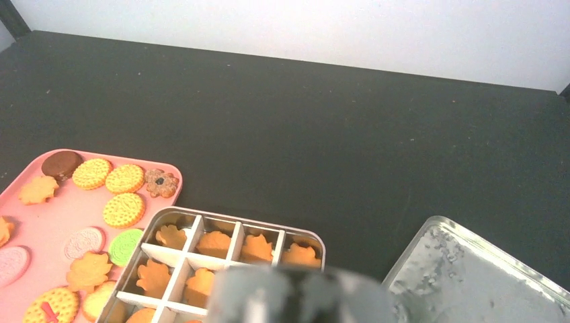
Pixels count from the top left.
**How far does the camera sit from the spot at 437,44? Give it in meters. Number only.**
0.519

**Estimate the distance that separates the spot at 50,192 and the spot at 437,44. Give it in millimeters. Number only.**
645

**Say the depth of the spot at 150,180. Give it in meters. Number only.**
0.381

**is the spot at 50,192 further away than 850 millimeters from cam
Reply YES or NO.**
NO.

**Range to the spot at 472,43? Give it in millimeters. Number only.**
505

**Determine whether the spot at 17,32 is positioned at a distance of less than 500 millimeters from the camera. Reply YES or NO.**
NO.

